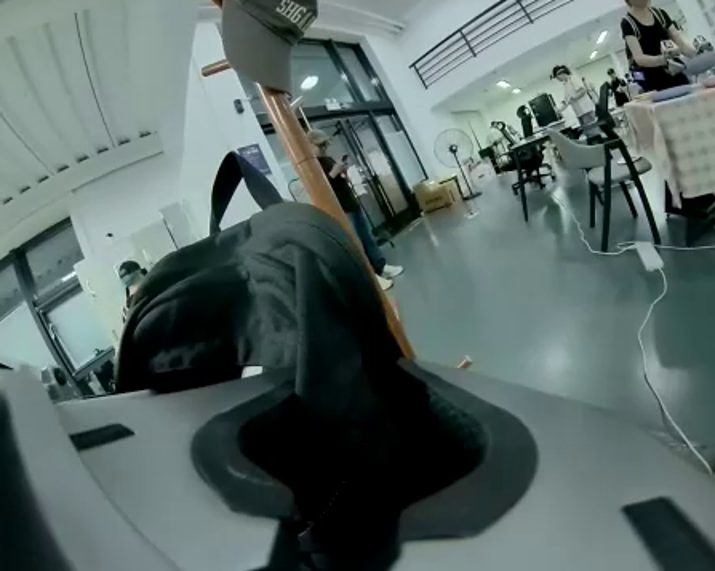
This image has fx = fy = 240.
How far is point (152,189) from where the picture was taken? Tell me briefly. It's 2.0 metres away.
Of point (448,197) and point (311,101), which sits deeper in the scene? Tell me briefly. Point (448,197) is further.
Compared with point (336,63), is point (479,127) closer to the camera? No
Going by depth from the camera, is point (317,69) the nearer one relative to point (578,267)? No
Estimate how far point (317,69) lies from point (152,189) in the physical scene. Tell me briefly. Somewhere around 3.7 metres.
